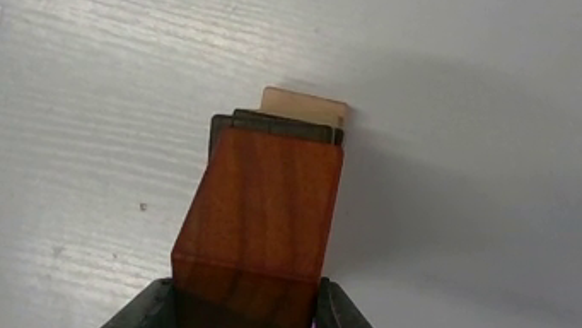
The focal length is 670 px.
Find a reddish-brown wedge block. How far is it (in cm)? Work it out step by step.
Location: (253, 234)
Opposite edges: (176, 242), (320, 270)
Span in the image = sqrt((320 - 176)**2 + (270 - 242)**2) = 147 px
Real span ~ 3.1 cm
Distance from the camera = focal length * real span / span in the image = 670 * 3.1 / 147 = 14.1 cm
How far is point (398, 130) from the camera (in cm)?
24.2
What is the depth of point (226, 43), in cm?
24.7
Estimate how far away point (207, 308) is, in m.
0.14
